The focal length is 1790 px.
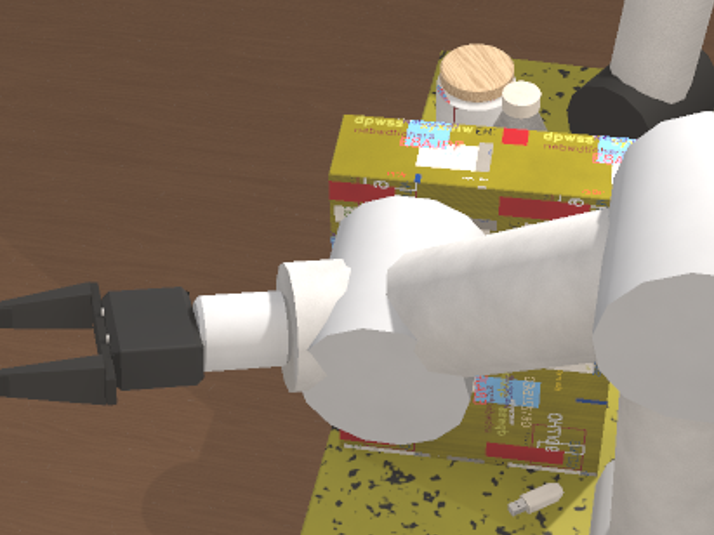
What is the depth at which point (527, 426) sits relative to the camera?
132.3 centimetres

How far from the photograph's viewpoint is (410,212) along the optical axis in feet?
3.590

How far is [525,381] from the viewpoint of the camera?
4.223 ft

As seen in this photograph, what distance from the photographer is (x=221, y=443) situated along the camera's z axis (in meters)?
2.380

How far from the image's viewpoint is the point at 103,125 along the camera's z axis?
283.8cm

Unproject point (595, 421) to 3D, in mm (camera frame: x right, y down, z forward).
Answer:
(173, 112, 1306)

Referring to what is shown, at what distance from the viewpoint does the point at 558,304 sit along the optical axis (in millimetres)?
923

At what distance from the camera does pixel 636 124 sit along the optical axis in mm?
1457

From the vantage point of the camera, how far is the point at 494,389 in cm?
129.9

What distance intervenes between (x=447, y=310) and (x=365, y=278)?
0.259 ft

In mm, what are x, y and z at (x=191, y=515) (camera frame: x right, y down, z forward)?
(-213, 320, 2298)

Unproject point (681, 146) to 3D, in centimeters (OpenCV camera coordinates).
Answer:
(15.8, -5.9, 88.1)

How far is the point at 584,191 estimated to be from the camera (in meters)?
1.155
